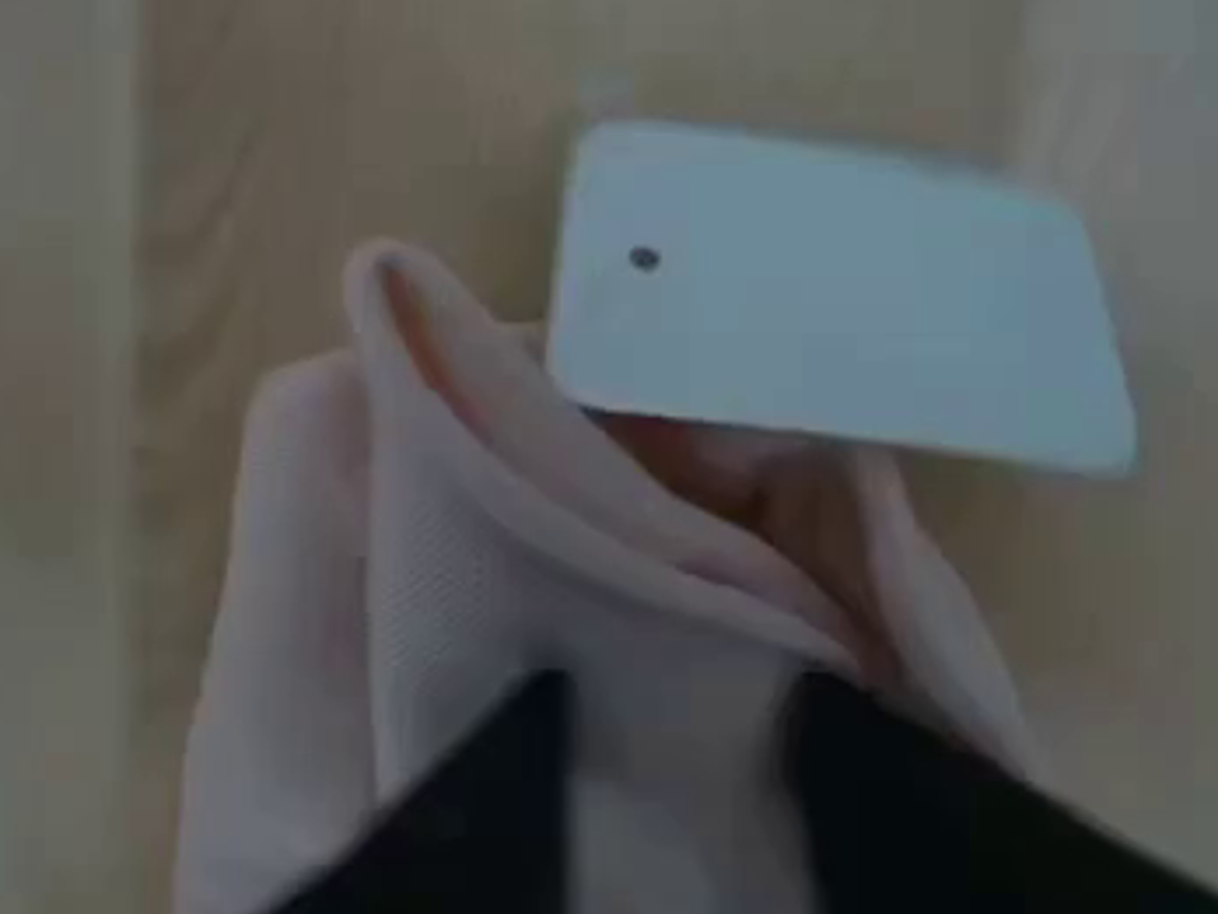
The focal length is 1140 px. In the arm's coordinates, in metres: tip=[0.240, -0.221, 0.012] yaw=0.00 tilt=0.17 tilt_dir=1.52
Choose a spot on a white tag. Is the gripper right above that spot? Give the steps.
White tag: pixel (838, 299)
Going straight down, the gripper lands at: (690, 724)
Error right in the picture ~ 0.009 m
Error up in the picture ~ 0.040 m
Picture right, in the arm's axes = (cos(yaw), sin(yaw)) = (cos(0.00), sin(0.00)) = (1.000, 0.000)
Picture up, in the arm's axes = (-sin(yaw), cos(yaw)) = (0.000, 1.000)
Move = error right * picture right + error up * picture up = 0.009 * (1.000, 0.000) + 0.040 * (0.000, 1.000) = (0.009, 0.040) m
Target = tip + move = (0.240, -0.221) + (0.009, 0.040) = (0.249, -0.181) m
Length of the move = sqrt(0.009**2 + 0.040**2) = 0.041 m
Lined up (within 0.02 m)? 0.041 >= 0.02, so no
